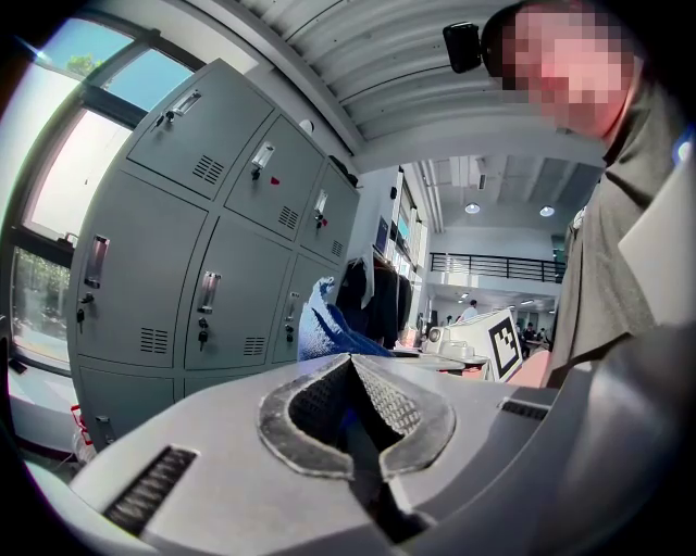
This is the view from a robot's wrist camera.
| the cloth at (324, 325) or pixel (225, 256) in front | the cloth at (324, 325) |
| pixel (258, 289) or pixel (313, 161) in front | pixel (258, 289) |
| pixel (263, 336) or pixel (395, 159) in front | pixel (263, 336) |
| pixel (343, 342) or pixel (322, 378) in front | pixel (322, 378) |
